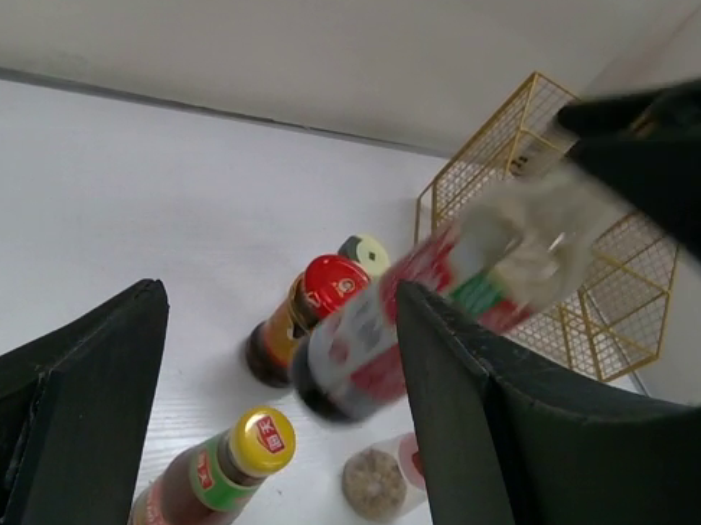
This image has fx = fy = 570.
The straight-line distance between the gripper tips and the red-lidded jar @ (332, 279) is 294 millimeters.
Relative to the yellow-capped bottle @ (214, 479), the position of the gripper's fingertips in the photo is higher.
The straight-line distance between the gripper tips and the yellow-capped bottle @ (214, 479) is 197 millimeters.
